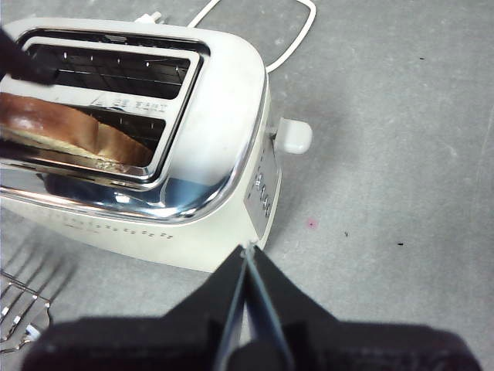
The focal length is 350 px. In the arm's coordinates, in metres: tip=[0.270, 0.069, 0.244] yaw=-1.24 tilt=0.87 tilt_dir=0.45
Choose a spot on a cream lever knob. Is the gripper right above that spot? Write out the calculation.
Cream lever knob: pixel (293, 135)
Going straight down, the gripper lands at: (282, 324)
Error right in the image: about 0.019 m
Error up in the image: about 0.121 m
Image right, in the arm's axes = (cos(yaw), sin(yaw)) = (cos(-1.24), sin(-1.24)) = (0.325, -0.946)
Image up, in the arm's axes = (-sin(yaw), cos(yaw)) = (0.946, 0.325)
Move = error right * image right + error up * image up = 0.019 * (0.325, -0.946) + 0.121 * (0.946, 0.325) = (0.121, 0.021) m
Goal = tip + move = (0.270, 0.069) + (0.121, 0.021) = (0.391, 0.090) m
Distance to move = sqrt(0.121^2 + 0.021^2) = 0.123 m
Lined up (within 0.02 m)? 0.123 >= 0.02, so no
